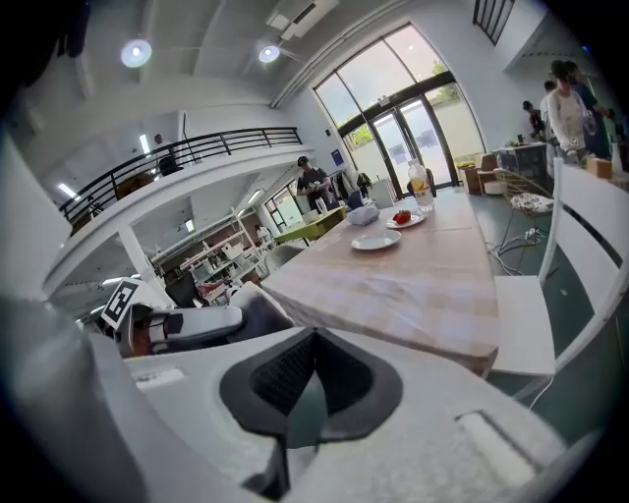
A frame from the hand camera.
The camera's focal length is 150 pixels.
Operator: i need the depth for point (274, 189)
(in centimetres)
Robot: about 539.1 cm
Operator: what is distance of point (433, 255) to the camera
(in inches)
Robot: about 10.6 in
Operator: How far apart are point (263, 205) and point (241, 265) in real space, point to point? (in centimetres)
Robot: about 329.9 cm
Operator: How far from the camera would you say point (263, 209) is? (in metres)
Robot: about 5.628 m
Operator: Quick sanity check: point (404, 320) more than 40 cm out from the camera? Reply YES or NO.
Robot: NO
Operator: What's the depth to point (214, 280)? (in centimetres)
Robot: about 313.8 cm
